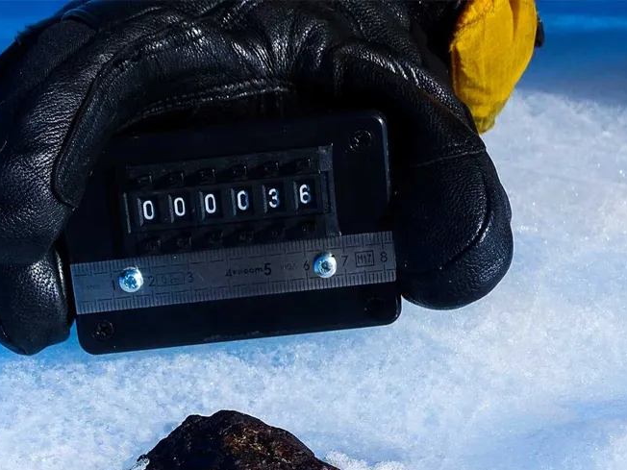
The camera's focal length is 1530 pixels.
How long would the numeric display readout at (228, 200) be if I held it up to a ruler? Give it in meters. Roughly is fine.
About 0.05 meters, I think.

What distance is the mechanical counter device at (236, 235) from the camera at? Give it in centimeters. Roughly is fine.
It's 40 centimeters away.

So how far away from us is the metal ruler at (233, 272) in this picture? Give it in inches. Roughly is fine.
Roughly 16 inches from the viewpoint.

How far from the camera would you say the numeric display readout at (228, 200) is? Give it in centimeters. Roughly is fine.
The numeric display readout at (228, 200) sits about 39 centimeters away.

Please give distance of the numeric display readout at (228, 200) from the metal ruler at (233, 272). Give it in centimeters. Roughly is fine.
I get 2 centimeters.

